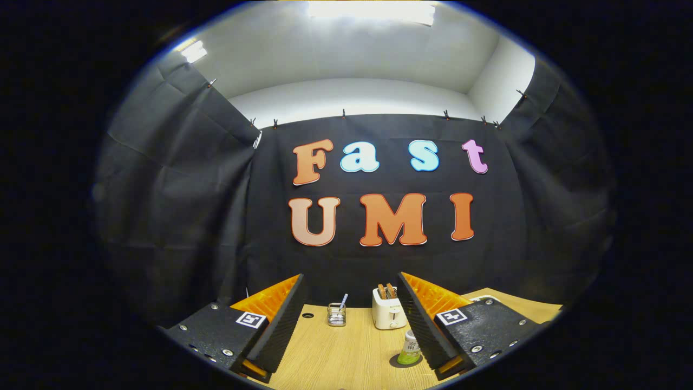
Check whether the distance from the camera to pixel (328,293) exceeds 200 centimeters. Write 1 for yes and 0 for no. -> 0
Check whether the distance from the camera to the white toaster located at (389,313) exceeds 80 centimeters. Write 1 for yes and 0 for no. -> 0
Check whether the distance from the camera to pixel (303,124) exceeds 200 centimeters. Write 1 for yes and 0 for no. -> 0
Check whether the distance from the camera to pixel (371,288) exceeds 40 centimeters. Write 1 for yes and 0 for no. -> 1
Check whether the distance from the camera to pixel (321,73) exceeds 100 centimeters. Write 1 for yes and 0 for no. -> 1
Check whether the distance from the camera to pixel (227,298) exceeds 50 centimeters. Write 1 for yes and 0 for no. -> 1
